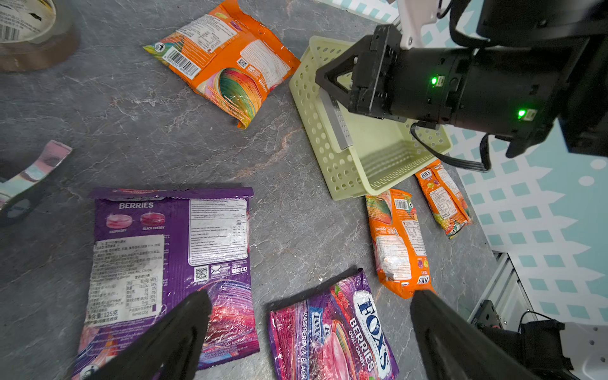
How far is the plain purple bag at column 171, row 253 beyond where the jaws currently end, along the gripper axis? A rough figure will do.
8 centimeters

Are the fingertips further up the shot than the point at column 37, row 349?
Yes

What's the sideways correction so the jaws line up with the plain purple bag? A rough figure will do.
Left 12 centimeters

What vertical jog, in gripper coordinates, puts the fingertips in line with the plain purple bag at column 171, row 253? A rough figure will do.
Down 5 centimeters

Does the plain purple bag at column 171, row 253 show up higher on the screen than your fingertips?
Yes

